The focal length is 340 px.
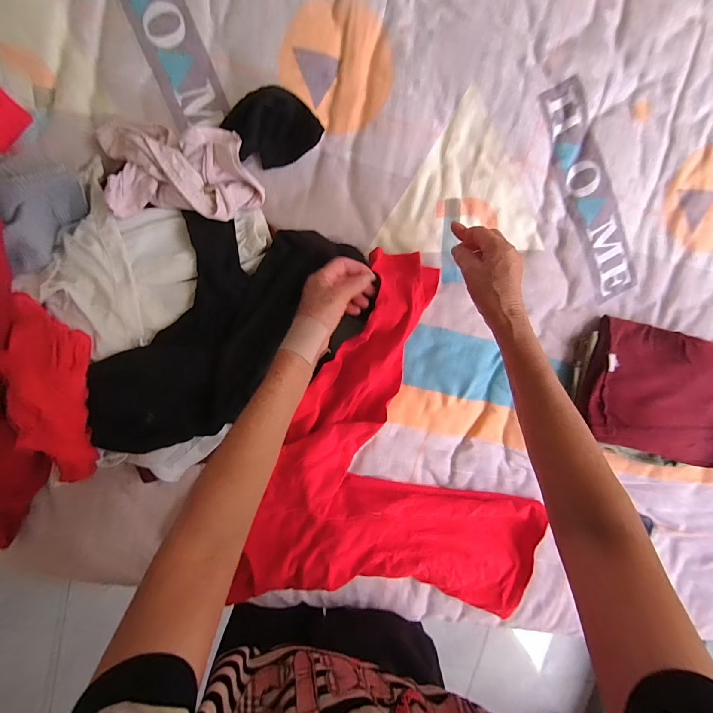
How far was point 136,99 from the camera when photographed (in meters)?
0.41

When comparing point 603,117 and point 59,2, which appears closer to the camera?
point 59,2

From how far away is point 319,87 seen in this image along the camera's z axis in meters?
0.43

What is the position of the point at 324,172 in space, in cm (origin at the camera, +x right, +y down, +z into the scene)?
(-4.2, -24.4, 44.8)

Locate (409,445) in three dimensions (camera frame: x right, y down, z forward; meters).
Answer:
(0.081, 0.136, 0.517)

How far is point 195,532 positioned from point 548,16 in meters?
0.72

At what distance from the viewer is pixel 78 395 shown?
373mm

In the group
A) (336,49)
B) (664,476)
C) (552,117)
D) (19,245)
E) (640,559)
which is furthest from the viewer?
(664,476)

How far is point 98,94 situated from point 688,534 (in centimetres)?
109.6

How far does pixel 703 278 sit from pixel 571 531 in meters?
0.51

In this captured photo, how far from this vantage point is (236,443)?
290 mm

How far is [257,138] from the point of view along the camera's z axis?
41.1 cm

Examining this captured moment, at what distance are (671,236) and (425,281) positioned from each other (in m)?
0.40

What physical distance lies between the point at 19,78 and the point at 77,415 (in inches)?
15.80

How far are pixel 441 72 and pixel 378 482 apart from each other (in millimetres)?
572

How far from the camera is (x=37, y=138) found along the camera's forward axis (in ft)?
1.32

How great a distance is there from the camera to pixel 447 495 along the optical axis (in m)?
0.51

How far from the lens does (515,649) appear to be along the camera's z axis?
1.25m

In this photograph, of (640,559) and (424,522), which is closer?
(640,559)

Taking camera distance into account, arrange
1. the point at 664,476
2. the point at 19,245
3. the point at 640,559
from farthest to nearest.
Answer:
the point at 664,476
the point at 19,245
the point at 640,559

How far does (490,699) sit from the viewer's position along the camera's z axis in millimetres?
1250

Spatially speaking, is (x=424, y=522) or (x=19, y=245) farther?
(x=424, y=522)

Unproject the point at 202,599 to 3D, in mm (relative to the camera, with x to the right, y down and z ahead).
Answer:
(-102, 161, 223)
